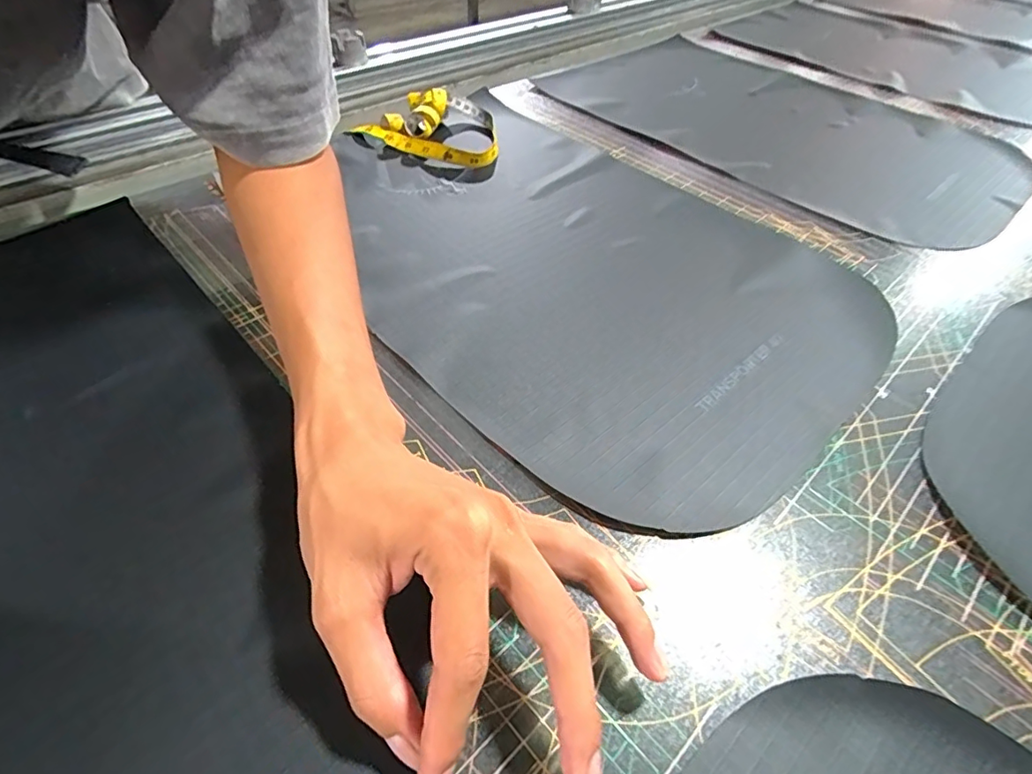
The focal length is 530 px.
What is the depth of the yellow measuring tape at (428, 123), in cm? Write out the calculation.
Edges: (360, 125), (485, 167)
Real span ≈ 13.7 cm
Apparent span = √((485 - 360)² + (167 - 125)²) = 132 px
Distance from the camera = focal length × real span / apparent span = 530 × 13.7 / 132 = 55.0 cm
